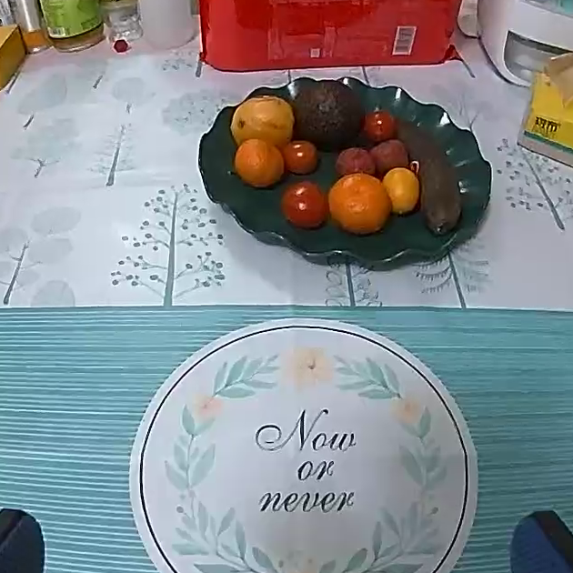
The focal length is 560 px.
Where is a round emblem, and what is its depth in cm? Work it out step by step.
Location: (300, 478)
Endpoints: (129, 482), (476, 482)
Apparent size = 476 − 129 = 347 px
Physical size ≈ 20.6 cm
Distance from the camera = focal length × physical size / apparent size = 560 × 20.6 / 347 = 33.2 cm
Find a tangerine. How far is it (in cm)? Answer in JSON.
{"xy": [359, 203], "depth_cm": 39.1}
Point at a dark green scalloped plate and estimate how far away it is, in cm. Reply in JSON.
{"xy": [473, 193], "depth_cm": 42.1}
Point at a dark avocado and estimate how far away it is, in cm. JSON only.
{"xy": [327, 112], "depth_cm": 42.3}
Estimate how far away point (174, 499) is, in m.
0.312
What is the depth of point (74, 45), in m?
0.604
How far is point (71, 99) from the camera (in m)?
0.542
